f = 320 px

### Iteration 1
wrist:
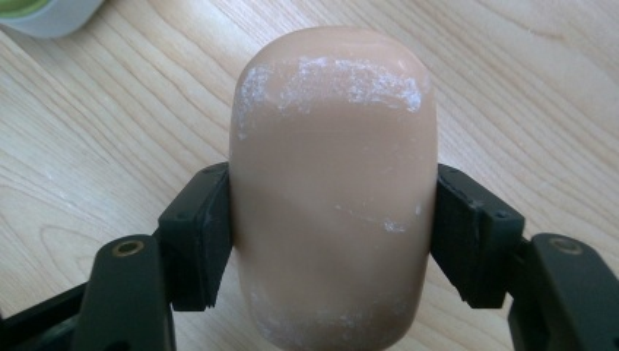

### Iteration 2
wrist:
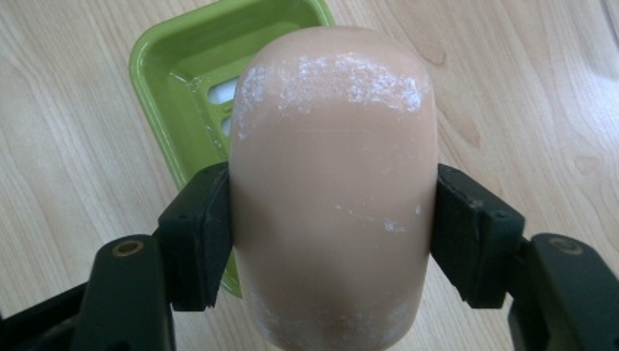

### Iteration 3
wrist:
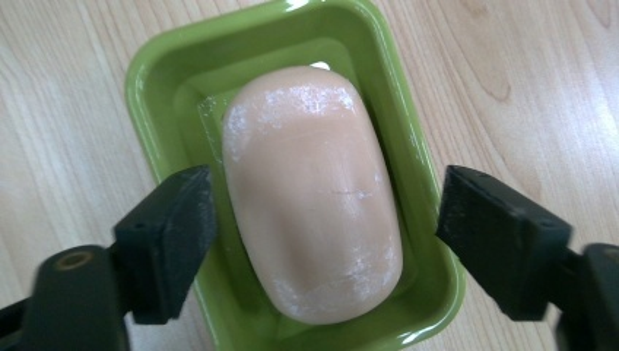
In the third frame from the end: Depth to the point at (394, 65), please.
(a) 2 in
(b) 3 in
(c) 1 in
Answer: b
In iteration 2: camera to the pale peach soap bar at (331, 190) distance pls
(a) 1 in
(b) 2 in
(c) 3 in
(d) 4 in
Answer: c
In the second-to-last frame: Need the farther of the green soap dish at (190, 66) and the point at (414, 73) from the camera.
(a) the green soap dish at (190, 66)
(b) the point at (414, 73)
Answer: a
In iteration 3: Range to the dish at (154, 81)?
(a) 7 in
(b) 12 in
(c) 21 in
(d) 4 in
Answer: d
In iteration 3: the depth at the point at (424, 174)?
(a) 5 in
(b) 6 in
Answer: a
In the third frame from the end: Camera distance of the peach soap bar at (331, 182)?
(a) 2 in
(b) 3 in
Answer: b
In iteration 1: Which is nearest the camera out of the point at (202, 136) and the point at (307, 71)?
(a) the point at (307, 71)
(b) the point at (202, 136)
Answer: a
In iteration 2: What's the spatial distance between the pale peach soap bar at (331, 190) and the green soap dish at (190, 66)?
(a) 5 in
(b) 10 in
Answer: a
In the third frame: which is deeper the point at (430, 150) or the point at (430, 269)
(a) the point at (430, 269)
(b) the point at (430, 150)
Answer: b
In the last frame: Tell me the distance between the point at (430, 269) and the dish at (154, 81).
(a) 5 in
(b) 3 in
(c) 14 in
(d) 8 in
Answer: a
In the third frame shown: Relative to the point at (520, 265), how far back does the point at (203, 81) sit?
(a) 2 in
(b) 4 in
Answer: a
